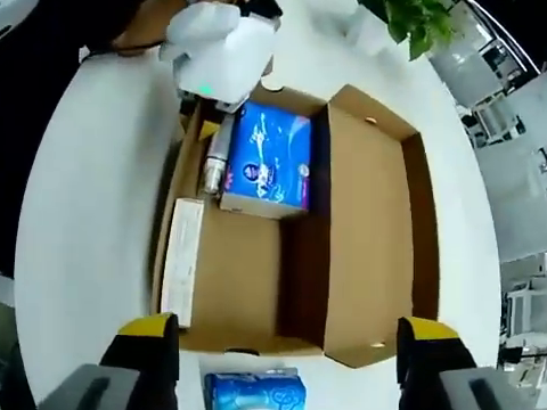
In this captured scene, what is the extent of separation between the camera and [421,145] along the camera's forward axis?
30.9 centimetres

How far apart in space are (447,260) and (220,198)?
480 mm

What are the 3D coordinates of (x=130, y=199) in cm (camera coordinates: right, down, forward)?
(-17.5, -0.7, 25.8)

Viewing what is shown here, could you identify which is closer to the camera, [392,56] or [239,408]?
[239,408]

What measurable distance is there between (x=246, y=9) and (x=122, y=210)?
252mm

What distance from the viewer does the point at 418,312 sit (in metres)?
0.25

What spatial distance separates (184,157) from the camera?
24.3 cm

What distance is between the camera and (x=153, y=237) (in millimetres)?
255

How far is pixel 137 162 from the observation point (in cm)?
27.4

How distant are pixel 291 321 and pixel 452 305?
40.5 cm

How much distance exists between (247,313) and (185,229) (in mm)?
130

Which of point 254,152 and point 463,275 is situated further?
point 463,275

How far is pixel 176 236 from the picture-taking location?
20.4cm

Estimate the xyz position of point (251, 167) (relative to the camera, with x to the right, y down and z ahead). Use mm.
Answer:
(-24, -40, 258)

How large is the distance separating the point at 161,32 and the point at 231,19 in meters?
0.25

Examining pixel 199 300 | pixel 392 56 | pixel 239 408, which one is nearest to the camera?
pixel 239 408

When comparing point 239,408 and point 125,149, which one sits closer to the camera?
point 239,408

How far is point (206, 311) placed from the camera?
0.25 m

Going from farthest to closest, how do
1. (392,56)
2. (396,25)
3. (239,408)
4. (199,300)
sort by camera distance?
(392,56) → (396,25) → (199,300) → (239,408)

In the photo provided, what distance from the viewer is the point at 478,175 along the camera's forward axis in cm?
62.2

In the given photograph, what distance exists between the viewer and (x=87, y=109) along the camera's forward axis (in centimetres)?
26.5

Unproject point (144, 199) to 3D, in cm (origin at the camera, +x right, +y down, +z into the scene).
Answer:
(-15.8, -0.7, 26.4)

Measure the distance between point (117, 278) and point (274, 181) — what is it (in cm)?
21.3
